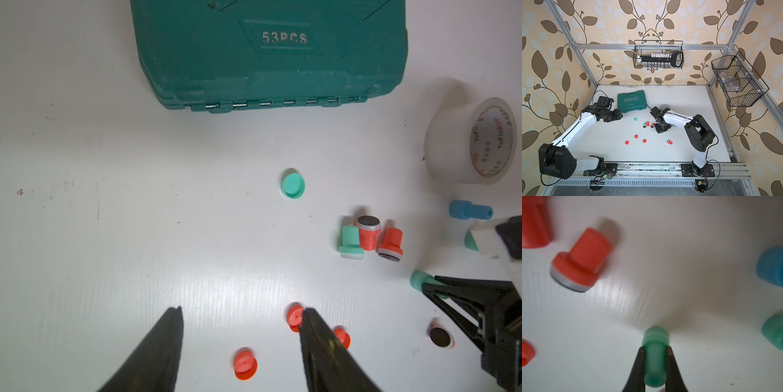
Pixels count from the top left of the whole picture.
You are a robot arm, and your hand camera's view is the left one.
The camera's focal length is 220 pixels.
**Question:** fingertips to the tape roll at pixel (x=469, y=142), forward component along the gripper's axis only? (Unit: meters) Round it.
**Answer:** ~0.19 meters

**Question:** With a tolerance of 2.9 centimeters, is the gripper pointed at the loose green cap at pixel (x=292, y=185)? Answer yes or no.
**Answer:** No

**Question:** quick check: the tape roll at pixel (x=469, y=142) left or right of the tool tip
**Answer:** Right

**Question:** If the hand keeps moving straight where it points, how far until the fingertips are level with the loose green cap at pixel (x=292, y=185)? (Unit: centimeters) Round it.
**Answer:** ~16 centimeters

